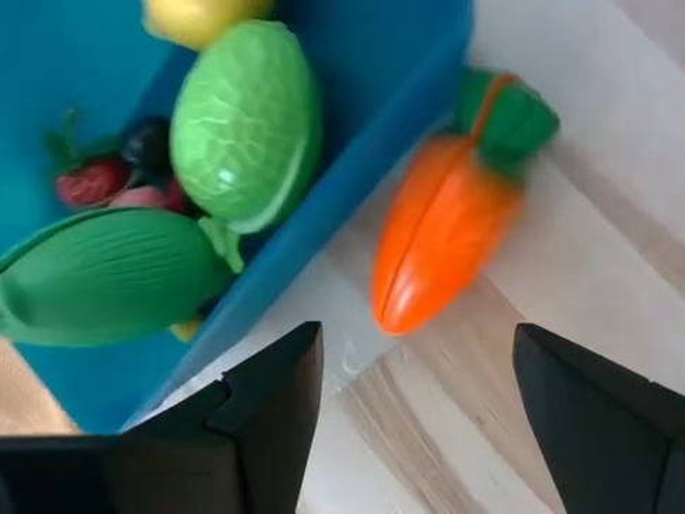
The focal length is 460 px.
Camera-to-spot at column 680, row 316 range? Answer in a sentence. Answer: Relative to the camera, the spot at column 680, row 316 sits at a depth of 15.4 centimeters.
How much distance separates the camera from the spot at column 211, row 70? Answer in a sentence. Answer: The depth at the spot at column 211, row 70 is 16.8 centimeters.
What's the distance from my viewpoint to the spot at column 191, row 207? Answer in a sentence. Answer: In this image, the depth of the spot at column 191, row 207 is roughly 19.8 centimeters.
From the camera, how far is the spot at column 151, row 107? Answer in a sentence. Answer: The estimated depth of the spot at column 151, row 107 from the camera is 22.1 centimeters.
